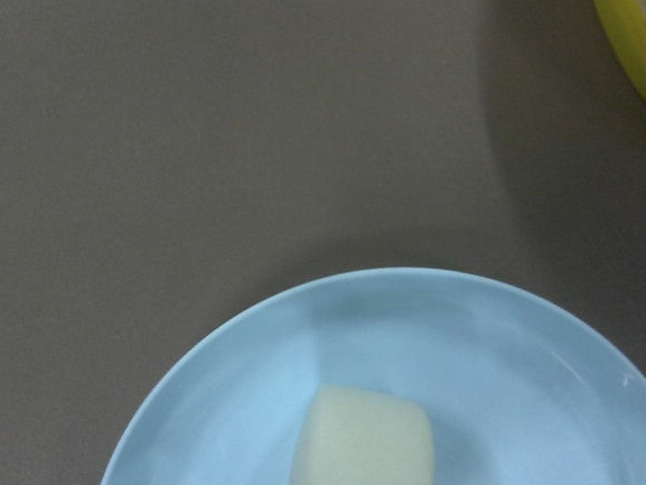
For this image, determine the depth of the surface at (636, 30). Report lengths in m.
0.161 m, roughly.
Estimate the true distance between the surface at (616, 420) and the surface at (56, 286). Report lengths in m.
roughly 0.182 m
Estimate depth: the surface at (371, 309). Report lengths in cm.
Maybe 16.4 cm.
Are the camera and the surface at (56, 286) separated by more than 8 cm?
Yes.
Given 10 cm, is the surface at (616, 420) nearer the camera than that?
No.
